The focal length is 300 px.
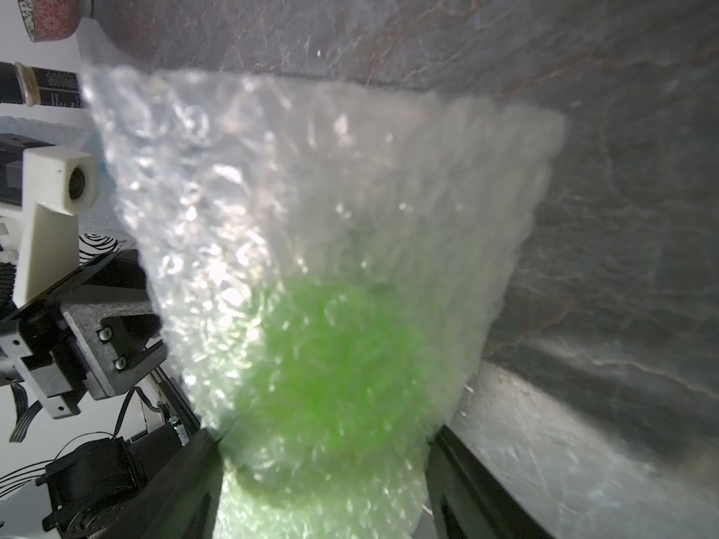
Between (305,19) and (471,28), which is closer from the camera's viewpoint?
(471,28)

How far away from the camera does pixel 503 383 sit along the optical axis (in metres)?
0.116

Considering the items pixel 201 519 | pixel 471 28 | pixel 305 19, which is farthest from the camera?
pixel 305 19

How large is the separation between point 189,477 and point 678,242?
0.128 metres

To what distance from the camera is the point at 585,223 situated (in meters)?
0.092

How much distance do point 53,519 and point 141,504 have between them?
0.394 meters

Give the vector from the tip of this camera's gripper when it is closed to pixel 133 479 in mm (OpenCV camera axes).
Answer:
(-265, 190, 242)

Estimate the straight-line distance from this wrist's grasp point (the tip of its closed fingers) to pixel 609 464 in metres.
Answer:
0.087

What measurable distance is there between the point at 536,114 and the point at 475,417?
102 mm

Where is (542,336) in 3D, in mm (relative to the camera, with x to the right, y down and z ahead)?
(58, 20, 105)

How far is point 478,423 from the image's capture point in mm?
126

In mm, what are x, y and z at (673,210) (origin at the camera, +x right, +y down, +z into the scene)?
(74, -13, 82)

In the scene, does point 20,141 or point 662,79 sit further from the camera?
point 20,141

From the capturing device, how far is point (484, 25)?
0.312 ft

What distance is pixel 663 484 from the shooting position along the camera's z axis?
95mm

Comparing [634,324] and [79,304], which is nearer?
[634,324]

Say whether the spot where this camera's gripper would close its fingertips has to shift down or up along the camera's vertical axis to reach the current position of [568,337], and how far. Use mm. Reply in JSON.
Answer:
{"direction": "up", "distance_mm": 31}

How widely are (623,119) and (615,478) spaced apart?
97 mm

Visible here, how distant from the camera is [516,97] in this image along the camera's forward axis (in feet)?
0.310

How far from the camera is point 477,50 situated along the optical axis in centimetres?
9.7

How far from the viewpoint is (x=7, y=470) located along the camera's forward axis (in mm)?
479

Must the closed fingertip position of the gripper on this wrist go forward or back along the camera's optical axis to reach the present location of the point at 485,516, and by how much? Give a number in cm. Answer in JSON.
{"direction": "back", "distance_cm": 3.0}

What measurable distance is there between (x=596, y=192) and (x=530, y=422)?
73mm

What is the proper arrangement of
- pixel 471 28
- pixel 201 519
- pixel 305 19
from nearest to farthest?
pixel 201 519, pixel 471 28, pixel 305 19

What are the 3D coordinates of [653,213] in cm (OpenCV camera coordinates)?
(7.2, -1.3, 8.4)

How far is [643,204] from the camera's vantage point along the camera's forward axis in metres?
0.085

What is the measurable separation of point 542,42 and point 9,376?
0.943 feet
